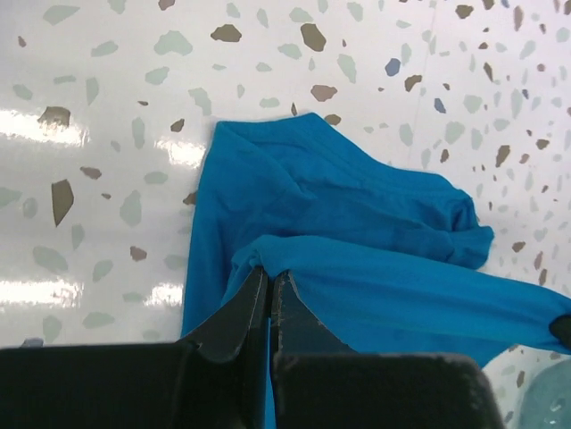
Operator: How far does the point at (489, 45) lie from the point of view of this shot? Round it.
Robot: Looks like 31 centimetres.
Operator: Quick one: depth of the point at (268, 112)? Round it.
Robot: I'd estimate 24 centimetres.
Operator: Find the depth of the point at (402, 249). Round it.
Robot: Roughly 29 centimetres.
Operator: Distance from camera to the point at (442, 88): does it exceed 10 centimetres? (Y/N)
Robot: Y
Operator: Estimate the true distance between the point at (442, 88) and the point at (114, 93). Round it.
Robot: Approximately 25 centimetres.
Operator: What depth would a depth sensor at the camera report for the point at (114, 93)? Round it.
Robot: That's 20 centimetres.
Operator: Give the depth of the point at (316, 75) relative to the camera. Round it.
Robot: 25 centimetres.
